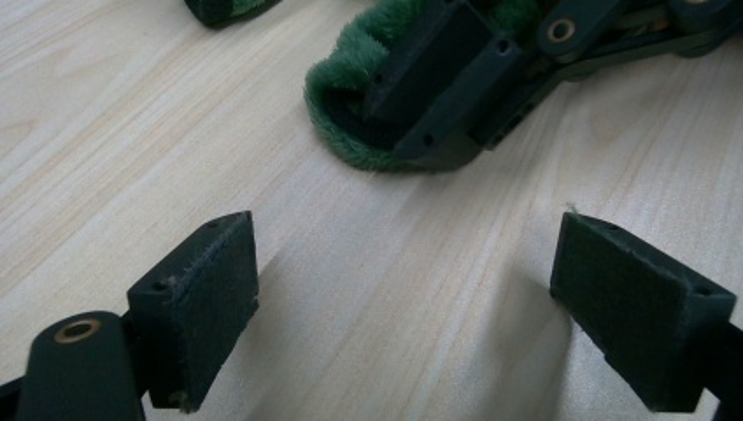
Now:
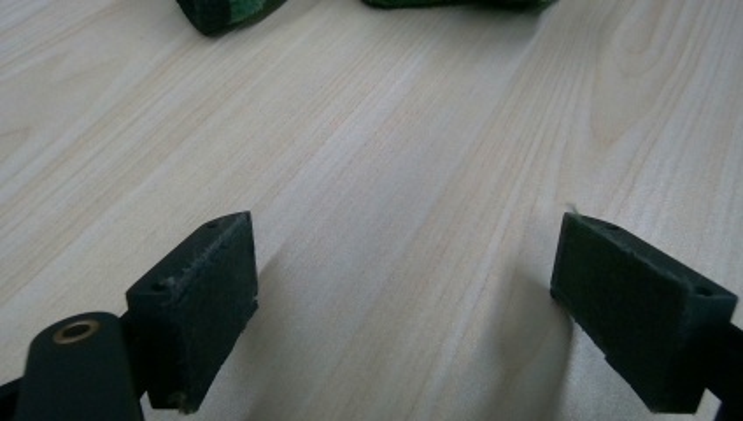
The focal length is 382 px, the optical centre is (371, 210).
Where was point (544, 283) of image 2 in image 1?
[542, 280]
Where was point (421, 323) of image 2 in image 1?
[418, 317]
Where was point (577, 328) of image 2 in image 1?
[576, 327]
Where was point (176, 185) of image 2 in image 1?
[177, 178]
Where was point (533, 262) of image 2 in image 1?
[531, 257]
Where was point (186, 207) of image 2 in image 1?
[187, 200]
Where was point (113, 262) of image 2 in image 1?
[114, 253]
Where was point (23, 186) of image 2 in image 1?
[27, 178]
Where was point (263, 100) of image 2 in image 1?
[265, 96]
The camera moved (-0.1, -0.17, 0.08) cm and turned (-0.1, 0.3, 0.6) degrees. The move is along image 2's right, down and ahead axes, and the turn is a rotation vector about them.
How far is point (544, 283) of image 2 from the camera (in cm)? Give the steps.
Match in image 1: (542, 280)
Lens distortion: small
With the camera's turn undone = (542, 280) rotated by (0.1, -0.3, -0.6) degrees = (540, 277)
Disparity in y = 277 - 283 = -6 px, too small to triangulate
Depth: about 10.5 cm
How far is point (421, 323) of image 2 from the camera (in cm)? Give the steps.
Match in image 1: (418, 317)
Lens distortion: small
With the camera's turn undone = (418, 317) rotated by (0.1, -0.3, -0.6) degrees = (417, 316)
Disparity in y = 316 - 323 = -7 px, too small to triangulate
Depth: about 10.0 cm
